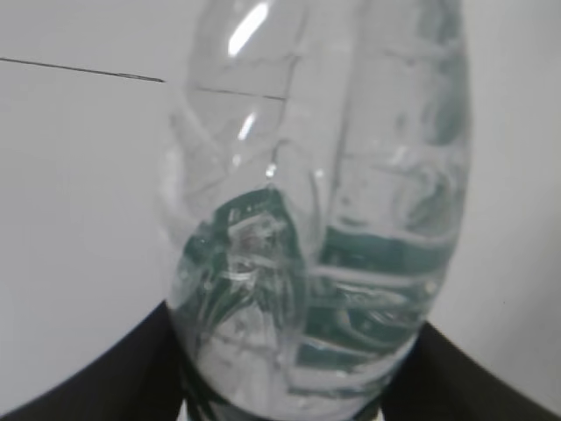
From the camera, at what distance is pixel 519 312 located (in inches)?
8.43

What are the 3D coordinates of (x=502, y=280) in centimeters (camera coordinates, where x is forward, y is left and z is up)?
(22.9, -11.7, -4.4)

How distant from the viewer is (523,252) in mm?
216

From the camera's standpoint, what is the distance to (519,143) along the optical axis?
0.754 ft

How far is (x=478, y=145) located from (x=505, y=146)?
2.6cm

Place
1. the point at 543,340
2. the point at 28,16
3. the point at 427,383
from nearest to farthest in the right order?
the point at 427,383, the point at 543,340, the point at 28,16

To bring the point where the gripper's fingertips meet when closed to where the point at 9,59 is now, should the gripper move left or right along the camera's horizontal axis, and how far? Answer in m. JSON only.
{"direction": "left", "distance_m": 0.194}

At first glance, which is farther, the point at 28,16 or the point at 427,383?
the point at 28,16

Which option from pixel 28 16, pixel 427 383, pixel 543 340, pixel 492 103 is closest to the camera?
pixel 427 383

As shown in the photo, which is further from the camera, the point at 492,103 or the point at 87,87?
the point at 87,87

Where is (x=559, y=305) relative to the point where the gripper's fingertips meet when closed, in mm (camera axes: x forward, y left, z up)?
(70, -120, -16)

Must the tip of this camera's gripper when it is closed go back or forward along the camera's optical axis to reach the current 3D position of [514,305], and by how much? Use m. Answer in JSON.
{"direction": "forward", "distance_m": 0.098}

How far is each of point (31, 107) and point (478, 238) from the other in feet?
1.014

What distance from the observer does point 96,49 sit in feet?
1.023

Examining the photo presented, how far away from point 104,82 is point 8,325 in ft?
0.648

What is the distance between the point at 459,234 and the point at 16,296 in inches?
12.52

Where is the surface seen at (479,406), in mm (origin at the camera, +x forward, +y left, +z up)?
(69, -32, -34)

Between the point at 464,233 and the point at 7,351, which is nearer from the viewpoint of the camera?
the point at 464,233

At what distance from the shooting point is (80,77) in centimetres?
31.1

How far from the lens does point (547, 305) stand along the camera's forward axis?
197 millimetres

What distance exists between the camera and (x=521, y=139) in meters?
0.229

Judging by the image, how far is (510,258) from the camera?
0.225 m

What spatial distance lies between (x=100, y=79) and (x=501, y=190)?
10.75 inches

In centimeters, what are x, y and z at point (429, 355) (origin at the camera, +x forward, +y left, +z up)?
(8.6, -2.9, -3.1)

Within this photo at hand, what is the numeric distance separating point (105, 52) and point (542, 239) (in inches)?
11.73

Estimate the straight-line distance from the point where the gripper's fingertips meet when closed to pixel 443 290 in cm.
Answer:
19.3

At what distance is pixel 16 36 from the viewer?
0.307m
